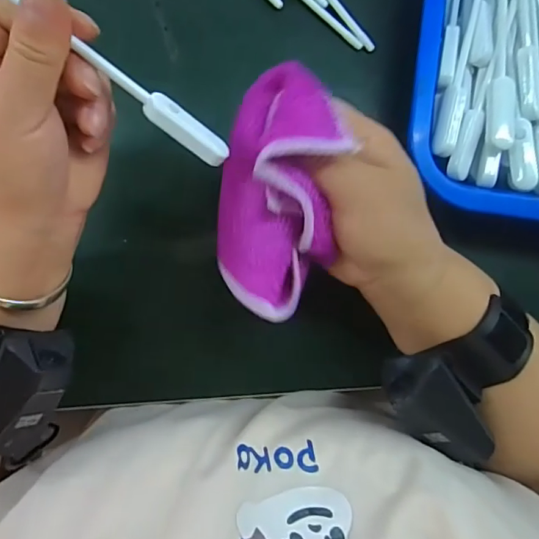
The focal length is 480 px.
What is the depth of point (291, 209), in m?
0.22
